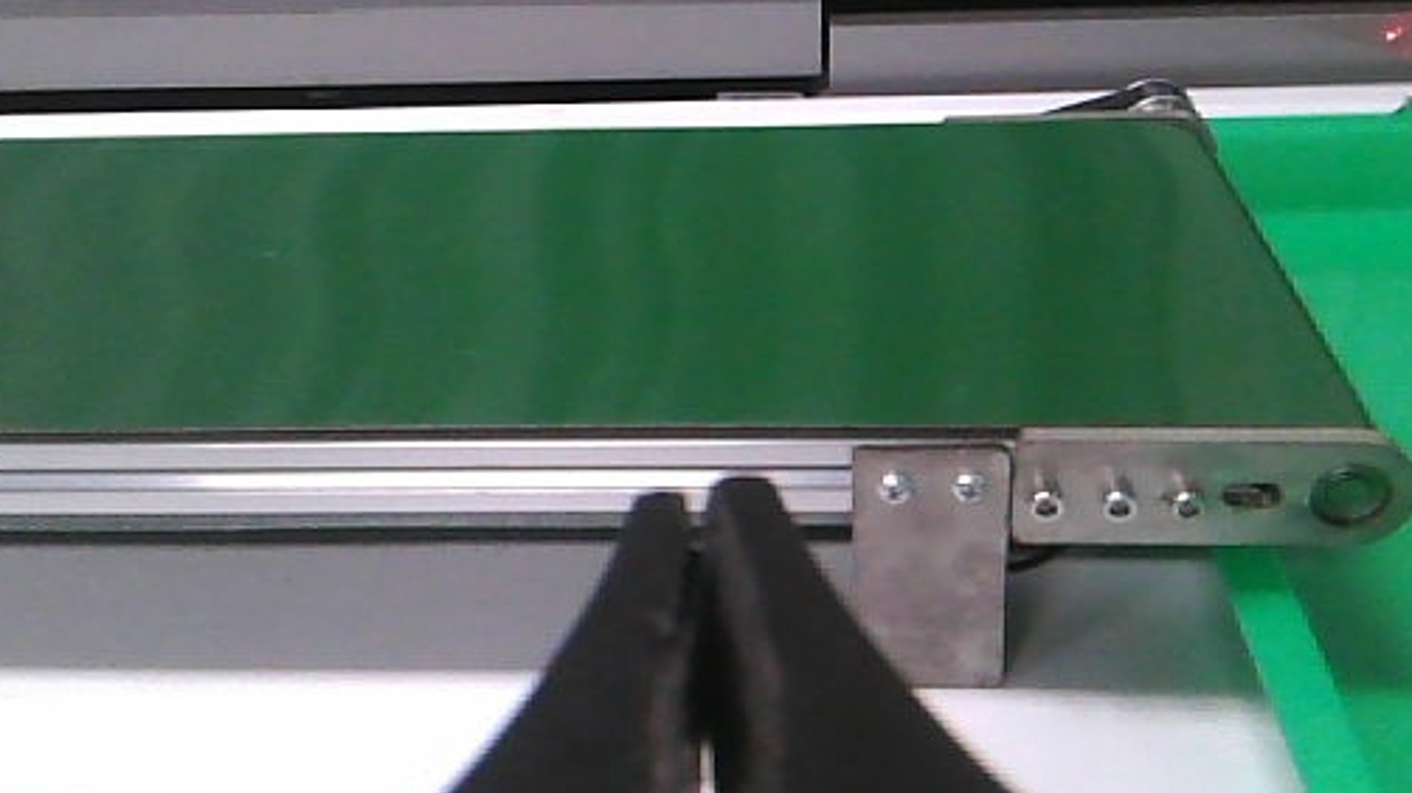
Does the metal bracket seen at 929,504 have a width larger than 2 cm? Yes.
Looking at this photo, what's the depth of the metal bracket seen at 929,504? No need to be exact. Answer in a sentence. Along the camera's viewing axis, the metal bracket seen at 929,504 is 30 cm out.
